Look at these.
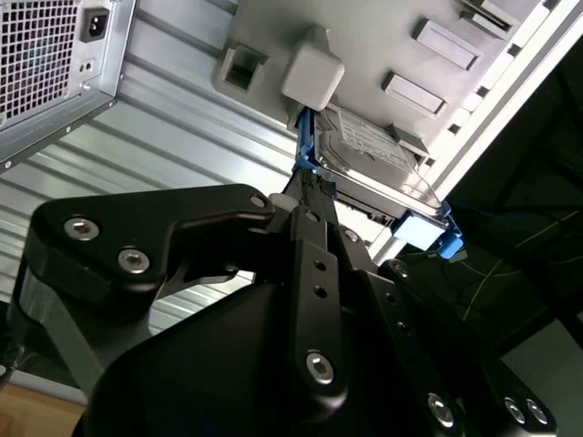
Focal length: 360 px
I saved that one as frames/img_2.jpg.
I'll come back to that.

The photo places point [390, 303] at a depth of 9.2 centimeters.
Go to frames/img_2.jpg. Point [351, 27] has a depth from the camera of 30.3 centimeters.
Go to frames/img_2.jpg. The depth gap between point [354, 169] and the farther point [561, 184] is 103.1 centimeters.
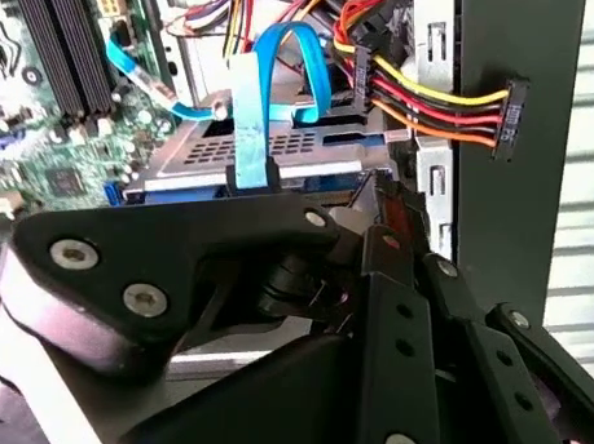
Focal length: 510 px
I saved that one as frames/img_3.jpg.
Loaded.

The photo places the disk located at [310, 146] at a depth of 23.0 centimeters.
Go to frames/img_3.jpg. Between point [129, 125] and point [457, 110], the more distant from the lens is point [129, 125].
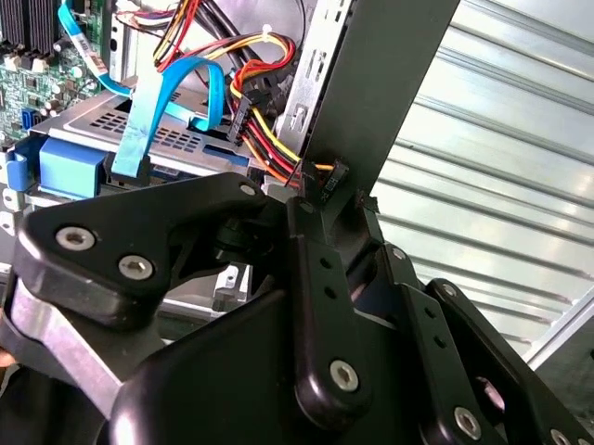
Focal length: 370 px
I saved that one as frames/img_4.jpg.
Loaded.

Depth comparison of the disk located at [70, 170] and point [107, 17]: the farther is point [107, 17].
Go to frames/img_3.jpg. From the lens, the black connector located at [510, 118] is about 14.6 centimeters away.
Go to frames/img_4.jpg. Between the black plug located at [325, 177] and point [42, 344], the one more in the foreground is point [42, 344].
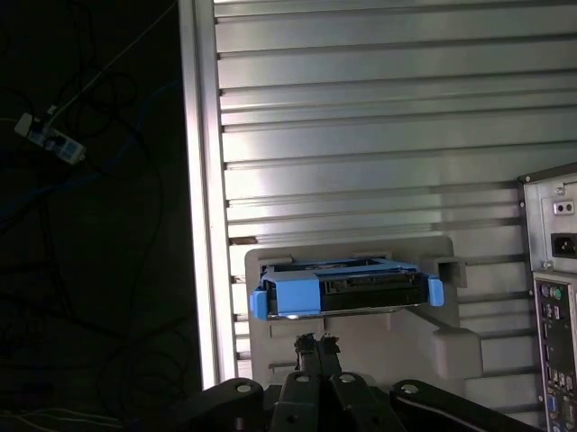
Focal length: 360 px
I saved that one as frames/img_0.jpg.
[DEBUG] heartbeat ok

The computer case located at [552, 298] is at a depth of 34.3 centimeters.
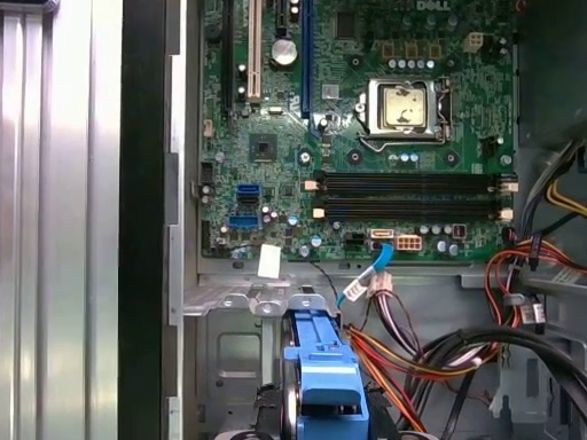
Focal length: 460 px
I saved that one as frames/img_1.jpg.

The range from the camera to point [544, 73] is 33.7 centimeters.
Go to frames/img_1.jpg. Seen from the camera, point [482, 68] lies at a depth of 36.5 centimeters.
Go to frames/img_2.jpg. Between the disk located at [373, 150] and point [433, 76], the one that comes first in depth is the disk located at [373, 150].
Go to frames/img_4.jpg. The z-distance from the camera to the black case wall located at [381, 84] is 14.7 centimeters.
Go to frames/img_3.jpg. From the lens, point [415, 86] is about 15.5 centimeters away.
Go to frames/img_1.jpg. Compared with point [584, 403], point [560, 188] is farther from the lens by 12.7 centimeters.
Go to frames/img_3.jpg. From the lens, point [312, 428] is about 7.0 centimeters away.
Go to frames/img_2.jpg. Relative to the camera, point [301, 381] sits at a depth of 6.0 centimeters.
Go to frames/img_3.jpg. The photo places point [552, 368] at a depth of 10.5 centimeters.
